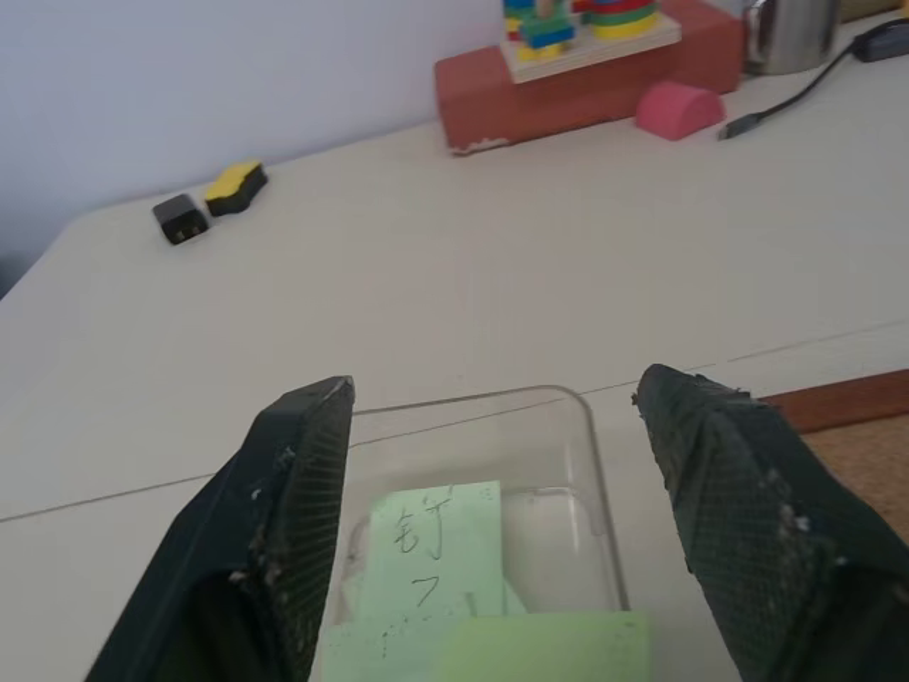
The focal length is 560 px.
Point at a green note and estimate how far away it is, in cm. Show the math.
Position in the image: (433, 554)
Opposite edges: (369, 549), (500, 548)
Size in pixels = √((500 − 369)² + (549 − 548)²) = 131 px
Real size ≈ 5.2 cm
Distance from the camera = focal length × real size / size in pixels = 560 × 5.2 / 131 = 22.2 cm
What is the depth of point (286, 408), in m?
0.079
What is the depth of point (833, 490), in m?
0.061
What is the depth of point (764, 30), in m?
0.465
